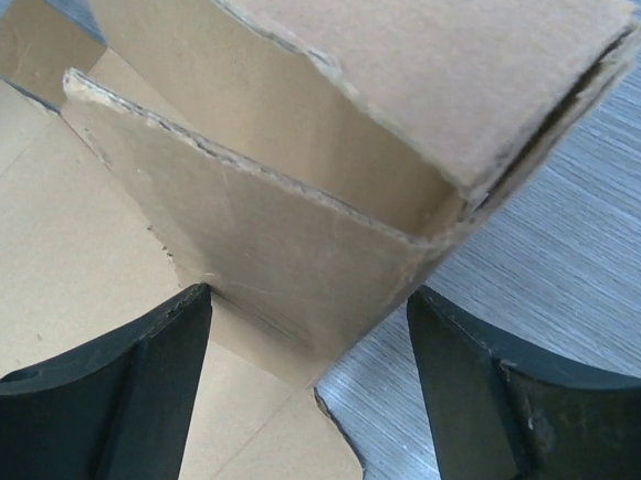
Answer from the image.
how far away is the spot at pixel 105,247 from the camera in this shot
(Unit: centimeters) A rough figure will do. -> ~28 centimeters
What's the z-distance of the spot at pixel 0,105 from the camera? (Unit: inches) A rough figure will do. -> ~12 inches
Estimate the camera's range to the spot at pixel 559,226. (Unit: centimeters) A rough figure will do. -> ~24 centimeters
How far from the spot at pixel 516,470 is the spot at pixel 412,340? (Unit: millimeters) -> ~71 millimeters
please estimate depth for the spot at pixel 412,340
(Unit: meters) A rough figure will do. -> ~0.14 meters
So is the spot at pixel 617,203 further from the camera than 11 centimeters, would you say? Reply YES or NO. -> YES
